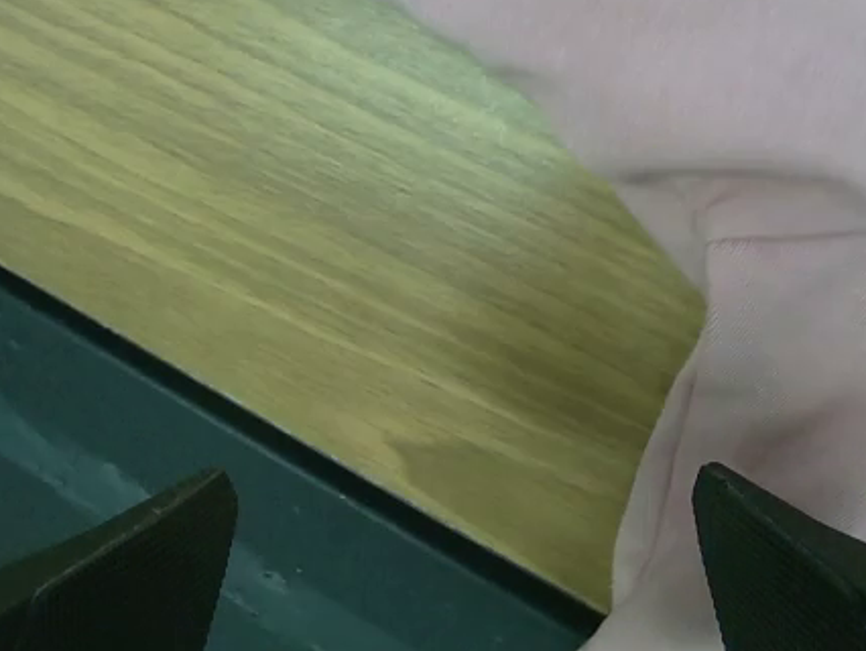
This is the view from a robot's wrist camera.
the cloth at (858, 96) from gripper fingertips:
97 mm.
